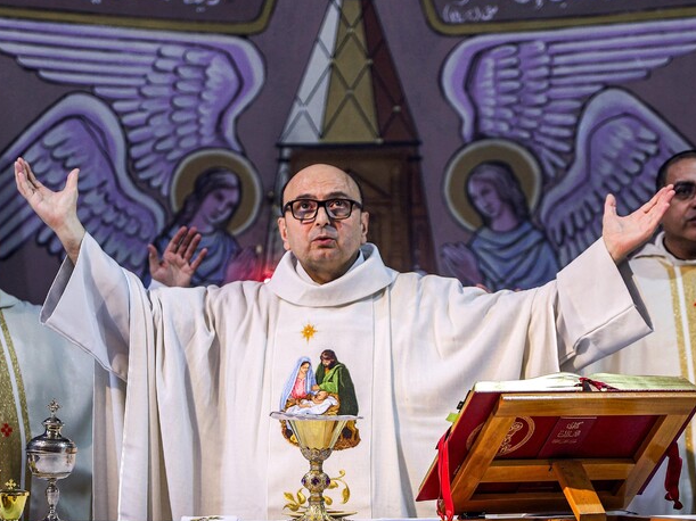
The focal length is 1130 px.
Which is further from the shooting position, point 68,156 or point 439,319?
point 68,156

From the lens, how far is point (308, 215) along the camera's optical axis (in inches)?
190

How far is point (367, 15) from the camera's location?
6611mm

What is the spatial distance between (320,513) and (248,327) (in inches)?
72.4

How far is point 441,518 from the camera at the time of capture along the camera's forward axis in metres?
3.24

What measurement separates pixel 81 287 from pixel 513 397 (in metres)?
2.14

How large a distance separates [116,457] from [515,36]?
3.43 metres

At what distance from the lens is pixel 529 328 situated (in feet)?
15.4

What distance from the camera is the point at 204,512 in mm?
4639

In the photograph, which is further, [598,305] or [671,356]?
[671,356]

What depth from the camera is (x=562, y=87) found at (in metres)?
6.54

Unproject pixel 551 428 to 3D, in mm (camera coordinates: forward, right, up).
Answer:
(3127, 559, -461)

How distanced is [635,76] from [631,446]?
3.68 metres

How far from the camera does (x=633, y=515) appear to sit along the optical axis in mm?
3266

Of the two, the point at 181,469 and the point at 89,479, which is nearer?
the point at 181,469

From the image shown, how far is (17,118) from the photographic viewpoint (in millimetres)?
6466

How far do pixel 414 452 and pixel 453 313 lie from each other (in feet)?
2.08

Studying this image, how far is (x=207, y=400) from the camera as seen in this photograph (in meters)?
4.74

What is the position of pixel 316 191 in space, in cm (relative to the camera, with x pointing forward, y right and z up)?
(485, -14, 30)

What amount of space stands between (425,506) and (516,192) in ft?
7.76

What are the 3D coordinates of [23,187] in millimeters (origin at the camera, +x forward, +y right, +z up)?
(4362, -1257, 284)
